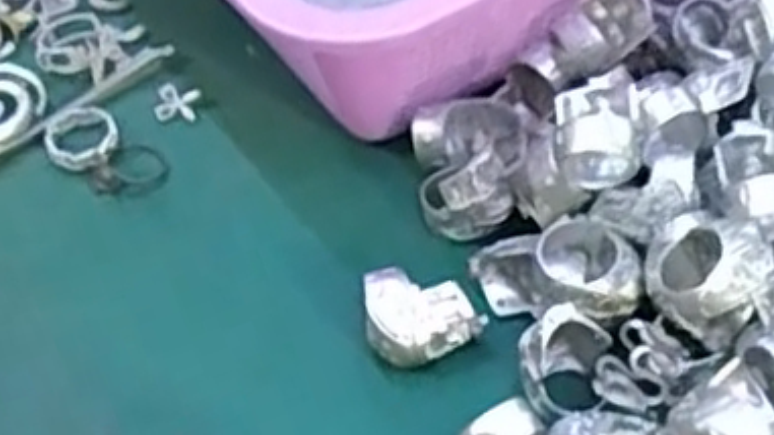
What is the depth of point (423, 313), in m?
0.347
